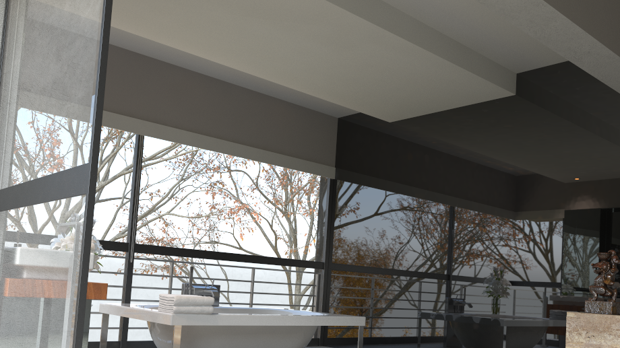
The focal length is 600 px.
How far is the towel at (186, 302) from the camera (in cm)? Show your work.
Edge pixels: (159, 303), (213, 304)
True size ≈ 40.6 cm
Apparent size = √((213 - 159)² + (304 - 303)²) = 54 px
Depth = focal length · true size / apparent size = 600 · 40.6 / 54 = 451.1 cm
